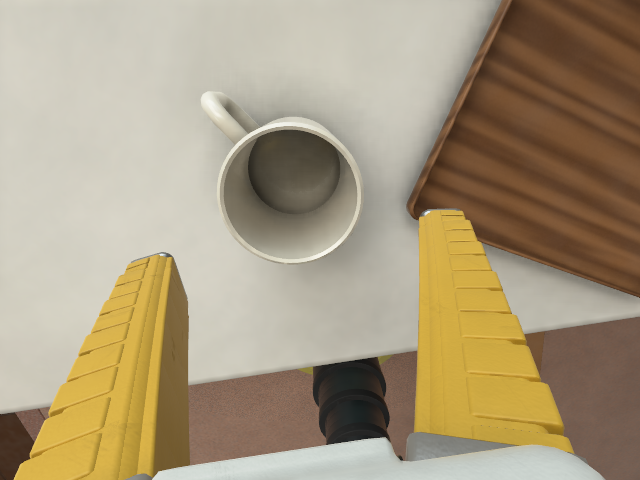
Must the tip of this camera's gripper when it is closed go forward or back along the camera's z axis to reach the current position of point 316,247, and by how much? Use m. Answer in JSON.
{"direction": "forward", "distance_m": 0.074}

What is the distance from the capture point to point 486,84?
11.15 inches

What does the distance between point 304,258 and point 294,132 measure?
4.51 inches

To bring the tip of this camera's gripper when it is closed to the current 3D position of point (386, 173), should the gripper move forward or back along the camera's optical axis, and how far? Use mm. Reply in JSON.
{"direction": "forward", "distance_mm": 142}

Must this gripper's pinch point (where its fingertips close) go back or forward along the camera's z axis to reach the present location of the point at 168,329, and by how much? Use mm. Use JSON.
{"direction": "back", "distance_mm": 56}

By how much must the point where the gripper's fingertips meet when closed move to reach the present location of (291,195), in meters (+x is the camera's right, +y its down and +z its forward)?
(-0.015, -0.048, 0.140)

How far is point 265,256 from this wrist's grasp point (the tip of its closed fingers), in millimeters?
67

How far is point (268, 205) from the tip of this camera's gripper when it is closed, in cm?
15.2

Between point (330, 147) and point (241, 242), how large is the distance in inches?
4.70

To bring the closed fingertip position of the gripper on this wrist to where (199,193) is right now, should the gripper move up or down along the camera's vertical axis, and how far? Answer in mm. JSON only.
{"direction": "up", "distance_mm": 50}

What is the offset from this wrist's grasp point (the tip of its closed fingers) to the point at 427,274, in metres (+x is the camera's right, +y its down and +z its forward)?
(0.043, 0.002, -0.057)

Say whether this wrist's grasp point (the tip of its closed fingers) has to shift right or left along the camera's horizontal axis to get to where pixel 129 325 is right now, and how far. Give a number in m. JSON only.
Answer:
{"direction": "left", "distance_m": 0.048}

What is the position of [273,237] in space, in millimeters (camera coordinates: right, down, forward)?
(-34, -2, 259)

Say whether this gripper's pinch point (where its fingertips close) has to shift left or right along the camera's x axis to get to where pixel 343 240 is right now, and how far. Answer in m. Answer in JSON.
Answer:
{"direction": "right", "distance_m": 0.025}

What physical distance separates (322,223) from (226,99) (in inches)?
4.40

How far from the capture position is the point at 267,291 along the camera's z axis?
0.350m

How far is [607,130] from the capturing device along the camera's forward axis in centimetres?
30.1

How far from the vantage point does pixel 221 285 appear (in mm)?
345

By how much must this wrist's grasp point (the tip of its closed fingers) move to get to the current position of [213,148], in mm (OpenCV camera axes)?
(-80, -85, 128)

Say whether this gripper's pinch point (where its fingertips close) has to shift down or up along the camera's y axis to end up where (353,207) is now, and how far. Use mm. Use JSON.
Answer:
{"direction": "up", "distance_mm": 30}
